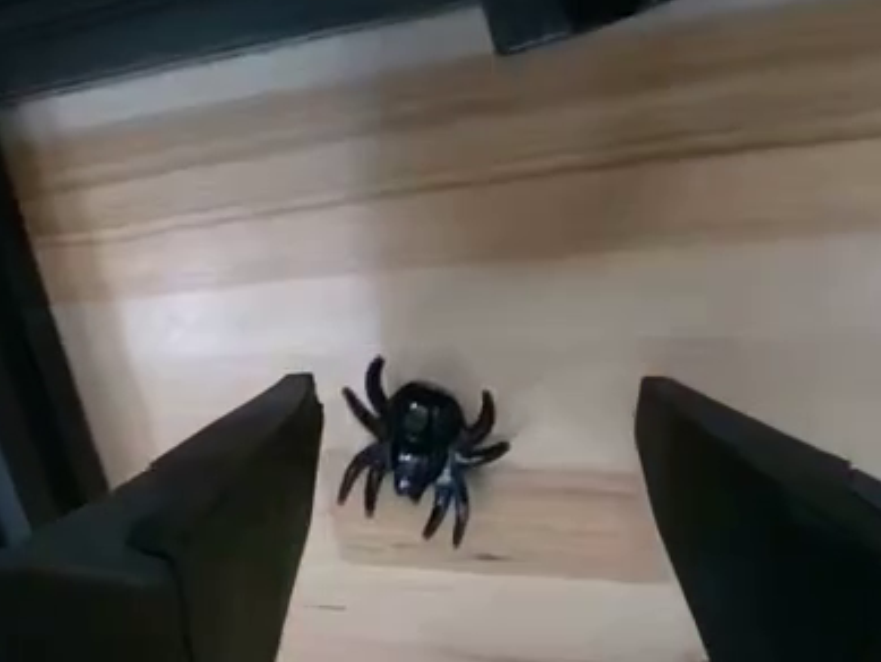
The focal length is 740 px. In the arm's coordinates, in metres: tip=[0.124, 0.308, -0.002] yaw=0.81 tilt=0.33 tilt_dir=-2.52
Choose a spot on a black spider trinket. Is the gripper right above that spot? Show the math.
Black spider trinket: at (417, 450)
Spot straight below the gripper: (496, 401)
Offset right in the image ≈ -0.012 m
Offset up in the image ≈ -0.010 m
Image right, in the arm's axes = (cos(yaw), sin(yaw)) = (cos(0.81), sin(0.81)) = (0.689, 0.724)
Image up, in the arm's axes = (-sin(yaw), cos(yaw)) = (-0.724, 0.689)
Move = offset right · image right + offset up · image up = -0.012 · (0.689, 0.724) + (-0.010) · (-0.724, 0.689) = (-0.001, -0.016) m
Goal = tip + move = (0.124, 0.308) + (-0.001, -0.016) = (0.123, 0.292) m
Distance to move = √((-0.001)² + (-0.016)²) = 0.016 m
Lined up (within 0.02 m)? 0.016 < 0.02, so yes
